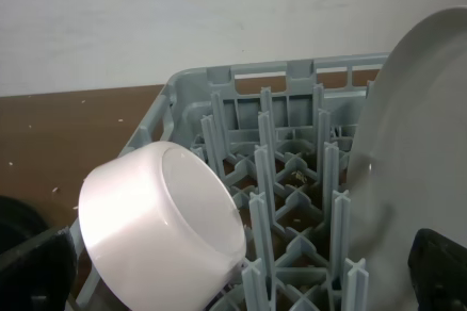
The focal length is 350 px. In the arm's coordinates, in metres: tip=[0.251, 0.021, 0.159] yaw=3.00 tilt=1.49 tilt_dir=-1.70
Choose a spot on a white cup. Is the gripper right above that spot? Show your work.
White cup: at (161, 226)
Where the gripper would land: below the image
Error right in the image: about -0.051 m
Error up in the image: about 0.069 m
Image right, in the arm's axes = (cos(yaw), sin(yaw)) = (cos(3.00), sin(3.00)) = (-0.990, 0.141)
Image up, in the arm's axes = (-sin(yaw), cos(yaw)) = (-0.141, -0.990)
Move = error right * image right + error up * image up = -0.051 * (-0.990, 0.141) + 0.069 * (-0.141, -0.990) = (0.041, -0.076) m
Target = tip + move = (0.251, 0.021) + (0.041, -0.076) = (0.292, -0.055) m
Distance to move = sqrt(0.041^2 + (-0.076)^2) = 0.086 m
Lined up (within 0.02 m)? 0.086 >= 0.02, so no
